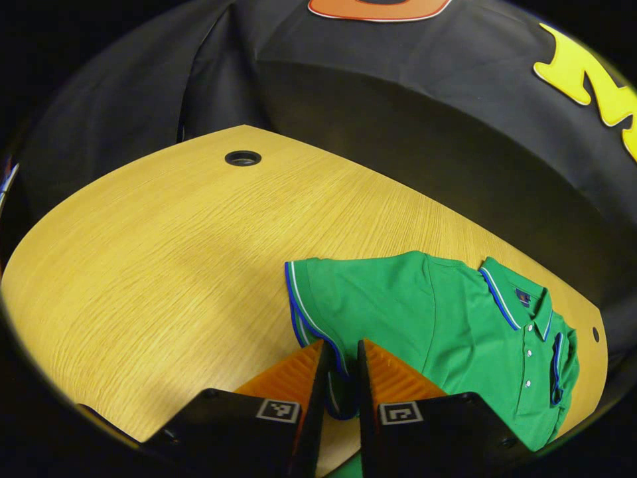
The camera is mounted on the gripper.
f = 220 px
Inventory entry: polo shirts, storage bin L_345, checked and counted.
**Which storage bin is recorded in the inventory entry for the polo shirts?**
The recorded storage bin is L_345.

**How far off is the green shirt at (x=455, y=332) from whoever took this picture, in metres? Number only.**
0.139

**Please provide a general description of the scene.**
A green polo shirt with blue and white trim lies on a light wood-grain table. Dark fabric bearing orange and yellow shapes hangs behind the table. A gripper with orange ribbed fingers and black-and-white square markers is visible in the foreground.

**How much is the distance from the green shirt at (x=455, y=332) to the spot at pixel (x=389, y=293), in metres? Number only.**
0.075

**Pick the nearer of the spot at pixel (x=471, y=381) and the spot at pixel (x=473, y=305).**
spot at pixel (x=471, y=381)

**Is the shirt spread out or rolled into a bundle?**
Mostly spread out.

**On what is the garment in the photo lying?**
The green shirt is lying on a light wooden table.

